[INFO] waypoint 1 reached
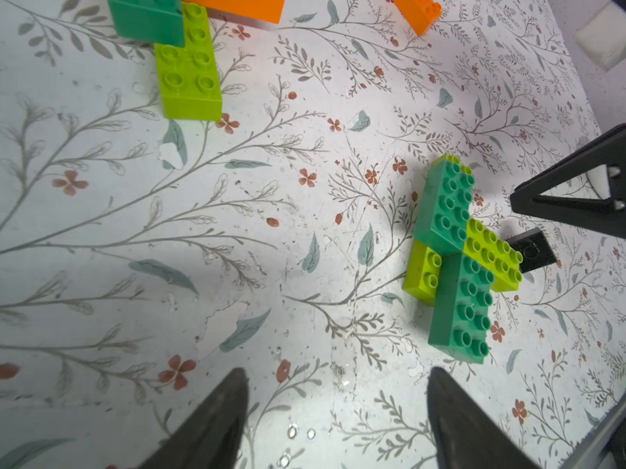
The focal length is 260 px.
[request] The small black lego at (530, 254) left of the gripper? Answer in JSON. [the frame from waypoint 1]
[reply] {"estimate": false}
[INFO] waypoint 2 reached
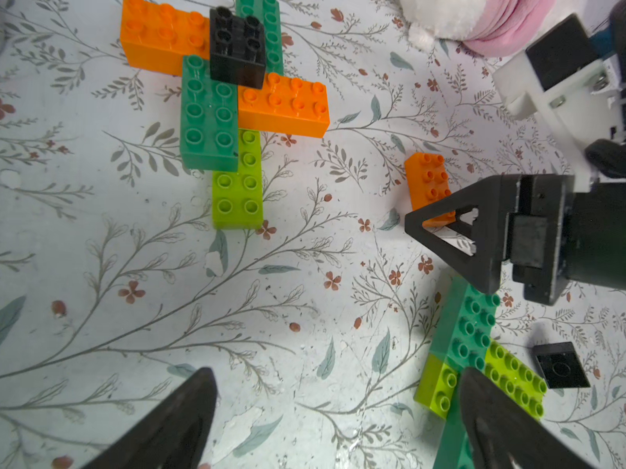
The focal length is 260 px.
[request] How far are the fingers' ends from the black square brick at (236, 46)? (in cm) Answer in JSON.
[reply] {"estimate_cm": 18.7}
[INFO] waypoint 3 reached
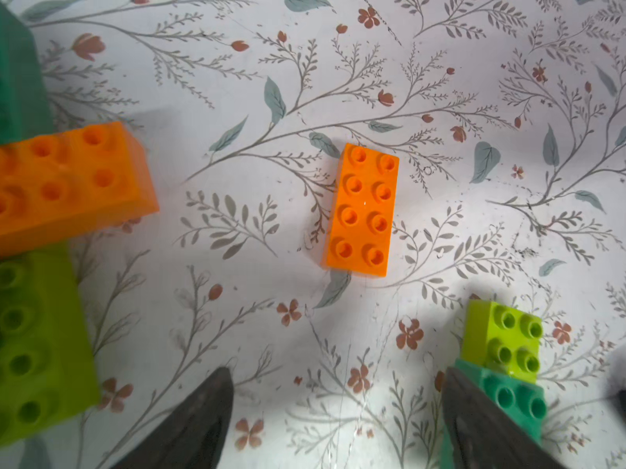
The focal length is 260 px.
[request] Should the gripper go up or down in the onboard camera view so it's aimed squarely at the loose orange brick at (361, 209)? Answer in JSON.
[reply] {"estimate": "up"}
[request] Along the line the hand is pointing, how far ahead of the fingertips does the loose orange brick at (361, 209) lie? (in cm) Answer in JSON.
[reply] {"estimate_cm": 6.6}
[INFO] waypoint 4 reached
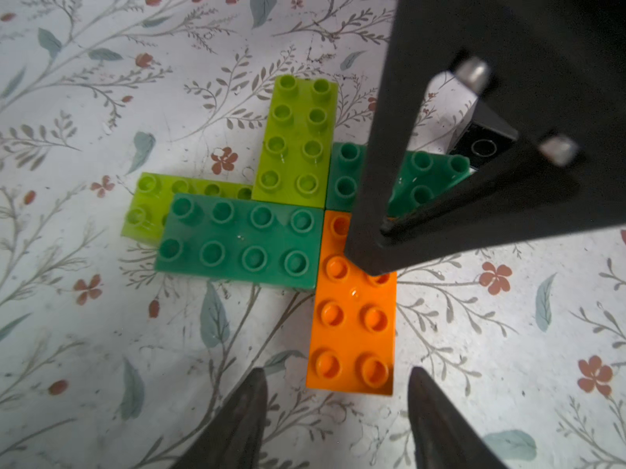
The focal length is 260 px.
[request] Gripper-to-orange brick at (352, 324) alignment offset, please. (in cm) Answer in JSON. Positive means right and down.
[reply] {"right_cm": 0.4, "down_cm": -1.3}
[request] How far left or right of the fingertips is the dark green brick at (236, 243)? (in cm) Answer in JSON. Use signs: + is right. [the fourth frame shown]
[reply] {"right_cm": -4.2}
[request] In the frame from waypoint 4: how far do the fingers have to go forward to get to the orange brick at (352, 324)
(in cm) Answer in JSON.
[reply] {"estimate_cm": 1.2}
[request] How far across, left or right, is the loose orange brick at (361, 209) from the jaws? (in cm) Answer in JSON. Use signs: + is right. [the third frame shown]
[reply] {"right_cm": 1.1}
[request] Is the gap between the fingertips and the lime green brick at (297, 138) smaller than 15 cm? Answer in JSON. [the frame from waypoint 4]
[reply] {"estimate": true}
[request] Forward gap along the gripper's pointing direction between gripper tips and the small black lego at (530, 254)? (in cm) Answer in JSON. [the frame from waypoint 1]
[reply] {"estimate_cm": 16.1}
